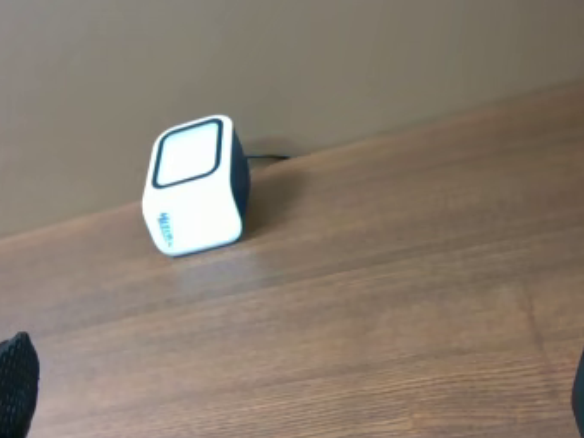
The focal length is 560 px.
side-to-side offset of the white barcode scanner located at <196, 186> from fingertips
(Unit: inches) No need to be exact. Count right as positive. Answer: -4
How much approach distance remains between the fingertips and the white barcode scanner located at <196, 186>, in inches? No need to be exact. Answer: 15
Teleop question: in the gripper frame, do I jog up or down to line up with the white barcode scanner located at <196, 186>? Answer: down
